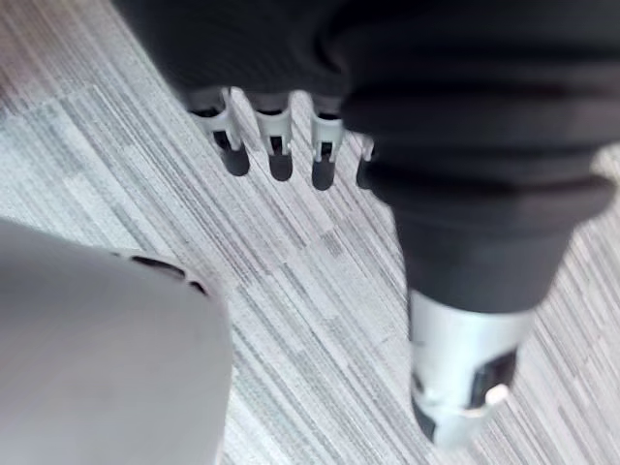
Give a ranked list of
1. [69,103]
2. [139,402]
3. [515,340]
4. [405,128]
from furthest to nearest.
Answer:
[69,103] > [139,402] > [515,340] > [405,128]

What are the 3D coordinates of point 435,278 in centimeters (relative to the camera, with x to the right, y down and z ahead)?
(2.4, 0.8, 6.1)

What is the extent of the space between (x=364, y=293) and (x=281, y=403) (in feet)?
0.830

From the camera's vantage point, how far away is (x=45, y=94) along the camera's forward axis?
1.489 ft

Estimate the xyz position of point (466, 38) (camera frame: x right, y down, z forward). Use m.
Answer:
(0.021, -0.029, 0.041)

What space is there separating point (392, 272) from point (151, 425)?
21.24 inches

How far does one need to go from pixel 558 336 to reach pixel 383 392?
547 mm

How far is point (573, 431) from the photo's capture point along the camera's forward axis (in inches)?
29.61

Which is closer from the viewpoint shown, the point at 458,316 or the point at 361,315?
the point at 458,316

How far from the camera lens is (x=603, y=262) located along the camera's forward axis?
2.899ft

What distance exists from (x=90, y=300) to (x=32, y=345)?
33 mm

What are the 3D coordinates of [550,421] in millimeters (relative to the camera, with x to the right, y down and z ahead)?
(583, 449, 727)

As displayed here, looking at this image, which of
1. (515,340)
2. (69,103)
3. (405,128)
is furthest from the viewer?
(69,103)

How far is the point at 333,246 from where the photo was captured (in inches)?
23.13

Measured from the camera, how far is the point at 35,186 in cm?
43.6

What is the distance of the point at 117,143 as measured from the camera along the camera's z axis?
483mm

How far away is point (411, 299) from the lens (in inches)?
3.07

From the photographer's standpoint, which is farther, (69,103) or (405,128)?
(69,103)

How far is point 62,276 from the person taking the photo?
139 millimetres

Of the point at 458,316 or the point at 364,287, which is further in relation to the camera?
the point at 364,287

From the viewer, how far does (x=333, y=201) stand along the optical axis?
1.973 feet

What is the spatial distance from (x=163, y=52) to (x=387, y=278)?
1.899ft

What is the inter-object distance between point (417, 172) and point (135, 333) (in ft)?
0.528
